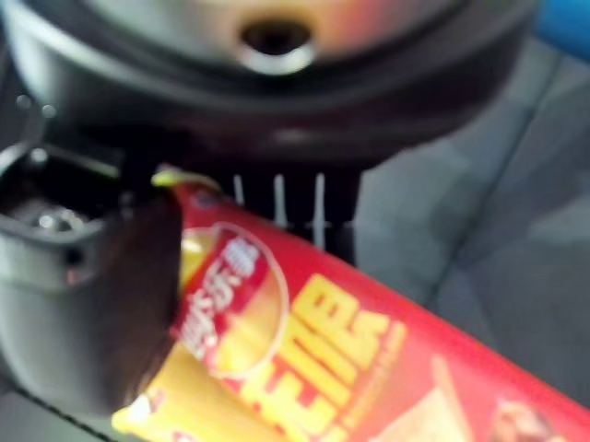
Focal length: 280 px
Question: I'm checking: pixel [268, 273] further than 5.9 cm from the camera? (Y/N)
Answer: Y

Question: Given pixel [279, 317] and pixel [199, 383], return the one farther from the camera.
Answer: Pixel [199, 383]

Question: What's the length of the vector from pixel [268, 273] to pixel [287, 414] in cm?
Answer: About 3.5 cm

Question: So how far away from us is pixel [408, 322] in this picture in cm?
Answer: About 6.9 cm

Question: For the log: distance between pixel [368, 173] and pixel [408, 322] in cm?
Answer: About 21.4 cm

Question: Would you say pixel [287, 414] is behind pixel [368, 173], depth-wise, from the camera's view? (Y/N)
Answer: N

